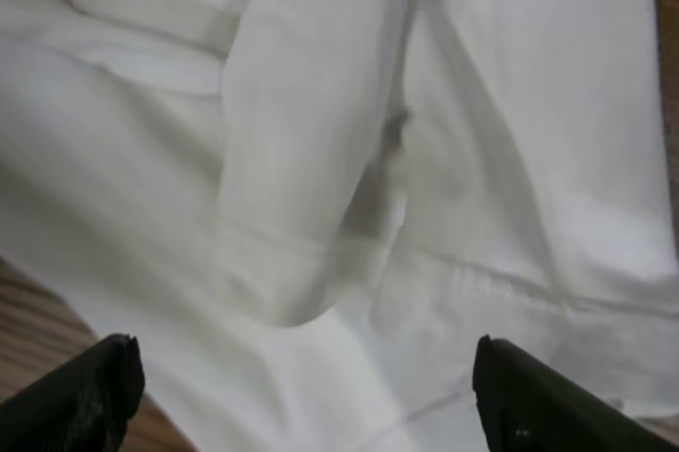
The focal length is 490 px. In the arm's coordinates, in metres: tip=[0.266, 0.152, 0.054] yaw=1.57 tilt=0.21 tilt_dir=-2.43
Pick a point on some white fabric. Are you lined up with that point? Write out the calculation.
White fabric: pixel (287, 126)
Spot straight below the gripper: (339, 226)
Error right in the image ~ -0.018 m
Error up in the image ~ 0.034 m
Image right, in the arm's axes = (cos(yaw), sin(yaw)) = (cos(1.57), sin(1.57)) = (0.001, 1.000)
Image up, in the arm's axes = (-sin(yaw), cos(yaw)) = (-1.000, 0.001)
Move = error right * image right + error up * image up = -0.018 * (0.001, 1.000) + 0.034 * (-1.000, 0.001) = (-0.034, -0.018) m
New position = tip + move = (0.266, 0.152) + (-0.034, -0.018) = (0.232, 0.134) m
Length of the move = sqrt((-0.034)**2 + (-0.018)**2) = 0.038 m
Lined up (within 0.02 m)? 0.038 >= 0.02, so no
